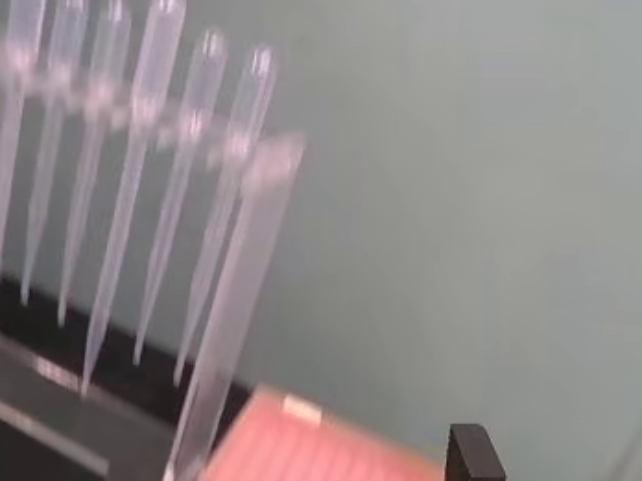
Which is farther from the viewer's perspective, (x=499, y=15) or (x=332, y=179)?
(x=332, y=179)

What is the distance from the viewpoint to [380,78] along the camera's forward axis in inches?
25.96

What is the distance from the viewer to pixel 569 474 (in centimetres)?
73.3

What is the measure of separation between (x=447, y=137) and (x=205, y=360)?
1.349ft

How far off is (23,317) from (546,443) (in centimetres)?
51.2

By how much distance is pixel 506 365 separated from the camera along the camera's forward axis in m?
0.710

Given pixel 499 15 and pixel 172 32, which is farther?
pixel 499 15

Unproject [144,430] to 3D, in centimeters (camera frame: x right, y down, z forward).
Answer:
(-9.8, 10.5, 39.8)

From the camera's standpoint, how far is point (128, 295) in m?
0.788

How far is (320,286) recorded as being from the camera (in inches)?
29.34

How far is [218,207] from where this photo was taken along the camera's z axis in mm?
325

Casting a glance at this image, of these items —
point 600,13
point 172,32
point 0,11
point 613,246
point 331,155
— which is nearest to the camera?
point 172,32

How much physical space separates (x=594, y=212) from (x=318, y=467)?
0.413 m

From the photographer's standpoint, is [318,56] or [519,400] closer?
[318,56]

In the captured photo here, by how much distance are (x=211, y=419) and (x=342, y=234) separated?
1.268 ft

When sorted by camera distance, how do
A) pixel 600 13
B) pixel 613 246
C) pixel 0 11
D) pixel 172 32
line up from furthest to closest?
pixel 0 11, pixel 613 246, pixel 600 13, pixel 172 32

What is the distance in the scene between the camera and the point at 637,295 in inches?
26.09

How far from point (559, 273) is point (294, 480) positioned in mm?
421

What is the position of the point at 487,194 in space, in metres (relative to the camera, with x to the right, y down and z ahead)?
(0.148, -0.042, 0.667)

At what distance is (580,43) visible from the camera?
60.7 centimetres

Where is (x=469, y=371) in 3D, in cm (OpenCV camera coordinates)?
(14.2, 12.6, 72.5)

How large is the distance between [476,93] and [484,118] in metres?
0.023

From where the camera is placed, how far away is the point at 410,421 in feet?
2.494
